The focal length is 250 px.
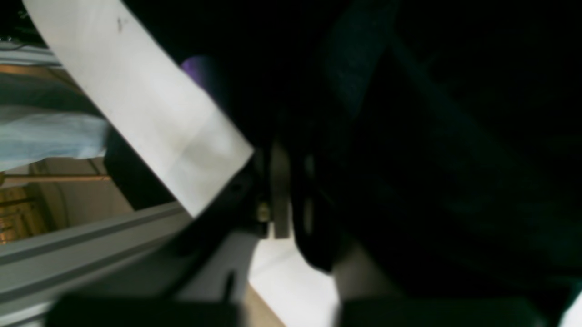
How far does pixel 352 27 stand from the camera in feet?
0.410

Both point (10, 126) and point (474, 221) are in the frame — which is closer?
point (474, 221)

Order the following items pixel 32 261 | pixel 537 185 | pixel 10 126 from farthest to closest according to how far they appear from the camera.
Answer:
pixel 10 126, pixel 32 261, pixel 537 185

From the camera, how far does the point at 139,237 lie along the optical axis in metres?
0.222

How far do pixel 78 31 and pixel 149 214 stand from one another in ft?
0.689

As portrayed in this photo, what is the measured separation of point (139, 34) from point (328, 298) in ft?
0.834

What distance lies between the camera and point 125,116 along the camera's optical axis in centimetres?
23.8

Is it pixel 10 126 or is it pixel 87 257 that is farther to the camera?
pixel 10 126

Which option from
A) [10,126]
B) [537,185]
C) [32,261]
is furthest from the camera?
[10,126]

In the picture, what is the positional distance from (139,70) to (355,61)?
19.0 centimetres

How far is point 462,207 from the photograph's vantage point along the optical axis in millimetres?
118

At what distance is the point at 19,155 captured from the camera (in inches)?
26.89

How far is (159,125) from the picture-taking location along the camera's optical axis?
0.214 metres

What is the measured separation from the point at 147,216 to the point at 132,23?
17.7cm

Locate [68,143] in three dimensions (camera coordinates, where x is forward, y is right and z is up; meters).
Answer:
(0.757, -0.685, 0.063)

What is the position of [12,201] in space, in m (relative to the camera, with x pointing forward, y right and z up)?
(2.142, -2.448, -0.334)

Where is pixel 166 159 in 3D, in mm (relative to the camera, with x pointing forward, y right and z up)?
(215, -108, 4)

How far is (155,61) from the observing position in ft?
0.673

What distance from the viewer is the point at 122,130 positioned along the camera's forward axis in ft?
0.799

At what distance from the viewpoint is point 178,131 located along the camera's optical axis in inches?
7.96

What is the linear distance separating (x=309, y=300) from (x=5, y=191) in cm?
315.0

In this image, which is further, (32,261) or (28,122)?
(28,122)

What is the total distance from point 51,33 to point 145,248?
0.291 m
